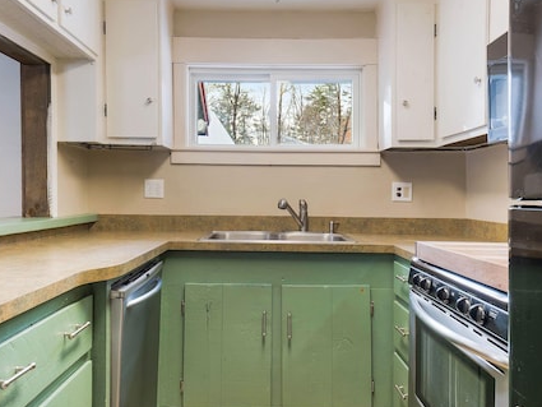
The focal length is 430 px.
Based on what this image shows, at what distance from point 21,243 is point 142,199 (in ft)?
2.50

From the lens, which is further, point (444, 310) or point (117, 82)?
point (117, 82)

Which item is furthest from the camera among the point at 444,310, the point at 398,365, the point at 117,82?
the point at 117,82

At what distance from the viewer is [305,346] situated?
75.5 inches

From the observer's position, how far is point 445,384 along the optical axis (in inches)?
49.0

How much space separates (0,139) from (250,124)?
1.54 meters

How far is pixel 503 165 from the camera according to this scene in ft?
6.59

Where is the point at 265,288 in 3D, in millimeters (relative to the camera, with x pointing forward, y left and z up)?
(1914, 22, -380)

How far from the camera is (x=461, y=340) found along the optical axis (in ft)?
3.56

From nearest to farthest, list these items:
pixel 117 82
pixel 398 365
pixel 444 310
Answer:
pixel 444 310 → pixel 398 365 → pixel 117 82

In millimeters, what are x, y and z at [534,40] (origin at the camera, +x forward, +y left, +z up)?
(728, -446, 276)

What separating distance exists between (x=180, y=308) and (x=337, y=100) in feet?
4.96

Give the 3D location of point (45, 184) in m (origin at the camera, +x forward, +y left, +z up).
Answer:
(2.07, 1.08, 0.09)

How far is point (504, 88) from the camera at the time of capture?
1389 mm

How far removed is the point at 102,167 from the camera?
2.46m

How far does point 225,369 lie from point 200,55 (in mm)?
1666

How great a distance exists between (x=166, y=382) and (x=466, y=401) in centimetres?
129

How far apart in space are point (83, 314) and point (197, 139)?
4.79 feet

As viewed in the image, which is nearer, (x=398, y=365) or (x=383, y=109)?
(x=398, y=365)

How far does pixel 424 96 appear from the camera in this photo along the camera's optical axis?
85.0 inches

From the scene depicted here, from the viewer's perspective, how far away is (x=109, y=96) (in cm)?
217

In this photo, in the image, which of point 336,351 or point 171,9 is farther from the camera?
point 171,9

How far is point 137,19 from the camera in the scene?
216 centimetres
